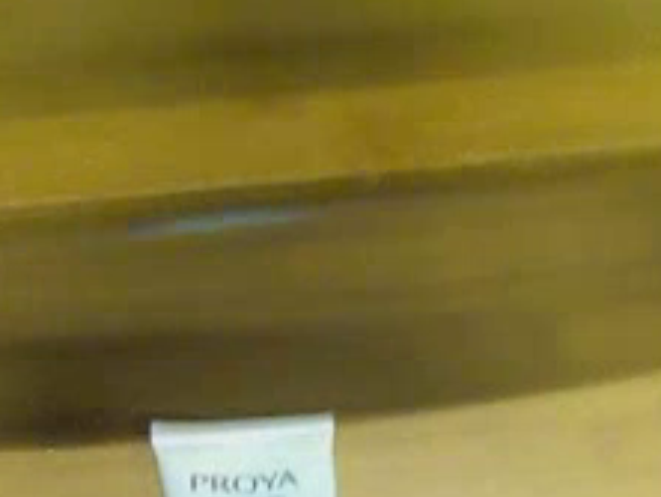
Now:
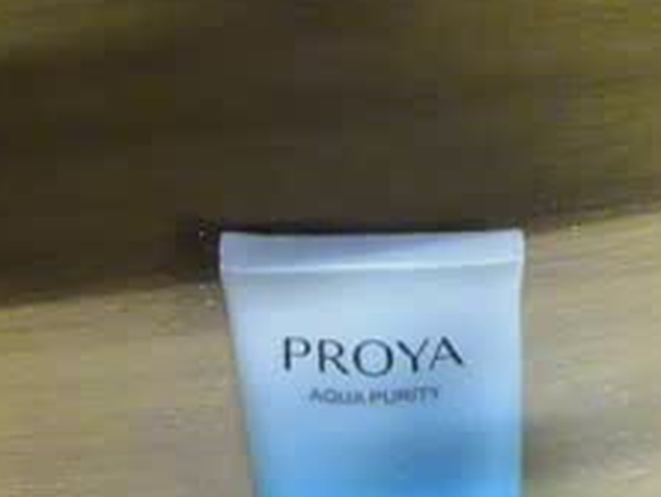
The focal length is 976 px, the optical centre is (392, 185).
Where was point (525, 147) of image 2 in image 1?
[379, 362]
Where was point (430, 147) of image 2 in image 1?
[318, 363]
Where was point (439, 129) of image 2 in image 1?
[324, 352]
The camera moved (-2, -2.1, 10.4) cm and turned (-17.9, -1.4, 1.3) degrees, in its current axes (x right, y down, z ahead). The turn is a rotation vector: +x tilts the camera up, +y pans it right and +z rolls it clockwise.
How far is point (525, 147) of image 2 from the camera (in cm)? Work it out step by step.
In image 1: (379, 362)
Lens distortion: too large to triangulate
Estimated depth ≈ 17.3 cm
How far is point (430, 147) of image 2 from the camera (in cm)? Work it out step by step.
In image 1: (318, 363)
Lens distortion: too large to triangulate
Estimated depth ≈ 17.3 cm
